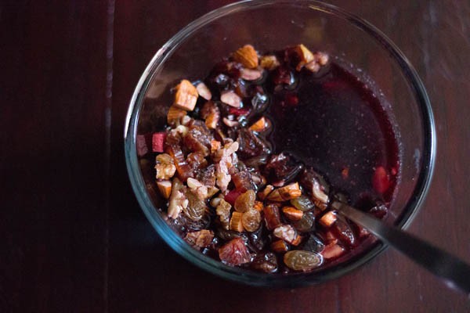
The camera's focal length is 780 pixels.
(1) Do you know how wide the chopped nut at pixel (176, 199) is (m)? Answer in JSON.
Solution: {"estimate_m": 0.008}
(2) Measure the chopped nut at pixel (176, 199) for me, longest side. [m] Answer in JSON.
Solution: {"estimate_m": 0.017}
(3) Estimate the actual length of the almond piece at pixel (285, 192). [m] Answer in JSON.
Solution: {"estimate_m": 0.015}
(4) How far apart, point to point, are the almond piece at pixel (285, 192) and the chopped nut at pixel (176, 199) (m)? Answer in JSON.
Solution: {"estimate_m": 0.048}
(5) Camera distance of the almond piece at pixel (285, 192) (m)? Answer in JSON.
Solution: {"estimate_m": 0.341}
